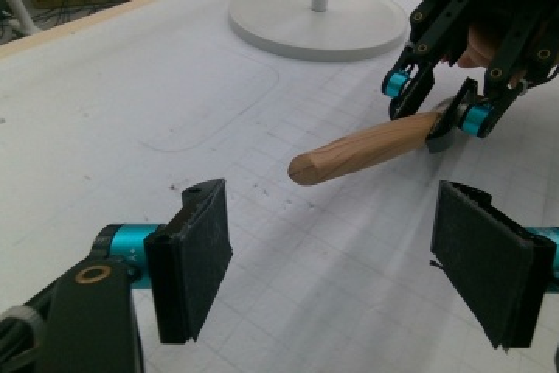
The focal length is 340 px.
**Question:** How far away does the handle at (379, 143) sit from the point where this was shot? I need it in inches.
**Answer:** about 6.2 inches

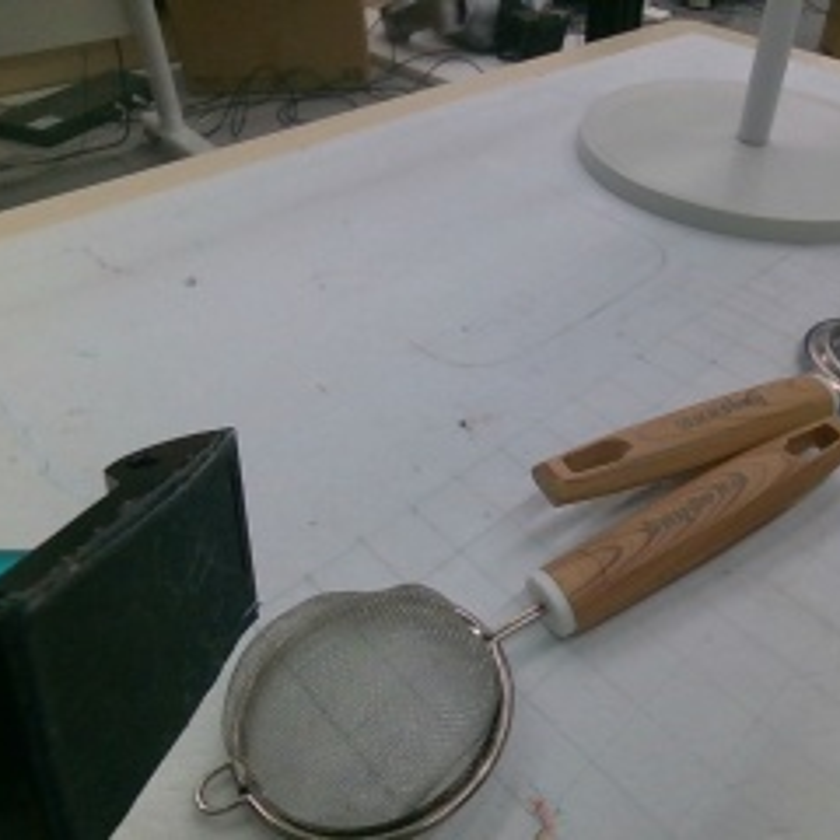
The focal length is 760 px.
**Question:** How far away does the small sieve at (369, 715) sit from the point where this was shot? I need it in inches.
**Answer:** about 7.6 inches

